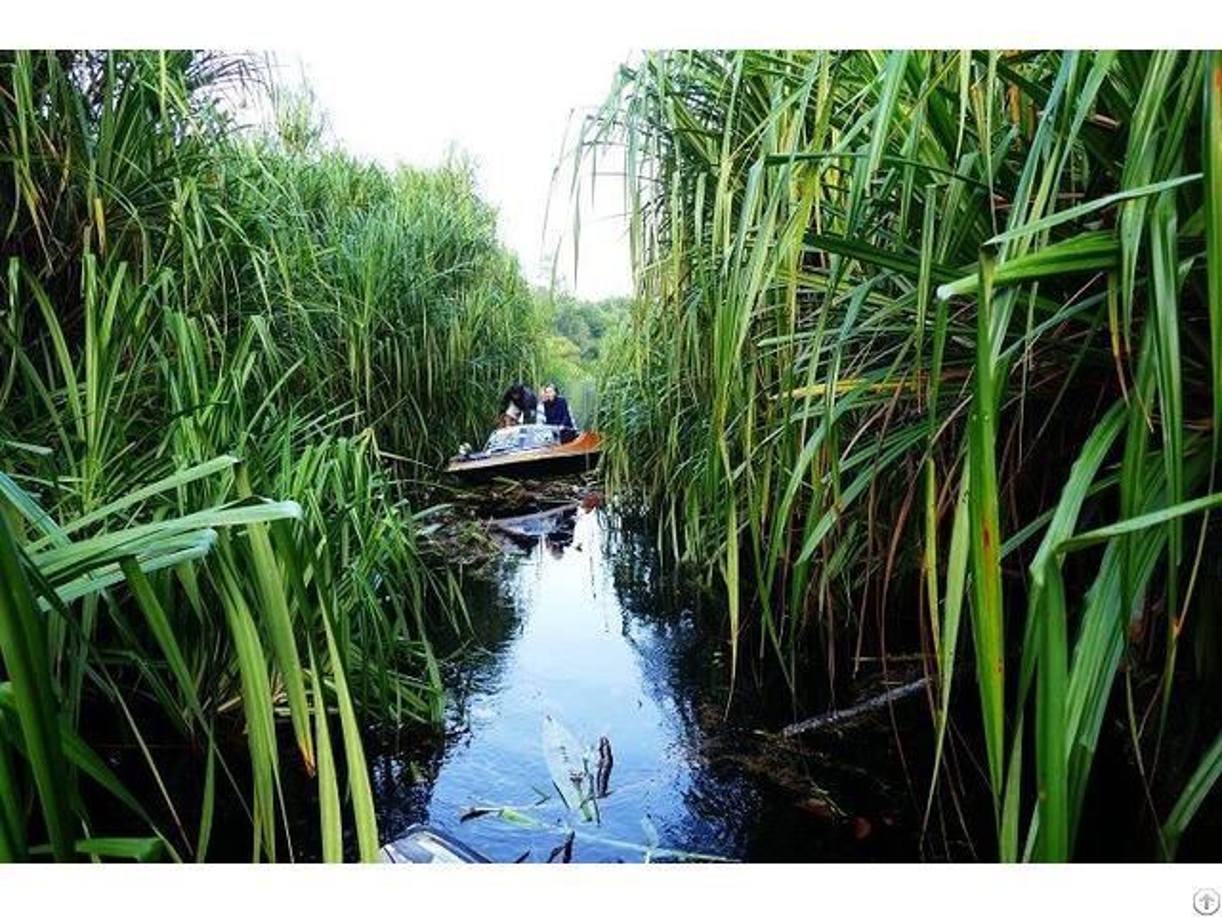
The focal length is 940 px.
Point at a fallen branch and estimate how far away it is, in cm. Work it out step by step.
Position in the image: (856, 709)
Endpoints: (781, 734), (928, 682)
Apparent span = sqrt((928 - 781)^2 + (734 - 682)^2) = 156 px
Real span: about 77.1 cm
Depth = focal length * real span / apparent span = 940 * 77.1 / 156 = 464.6 cm
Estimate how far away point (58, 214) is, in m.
4.696
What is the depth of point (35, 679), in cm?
193.7
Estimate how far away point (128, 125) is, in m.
4.794
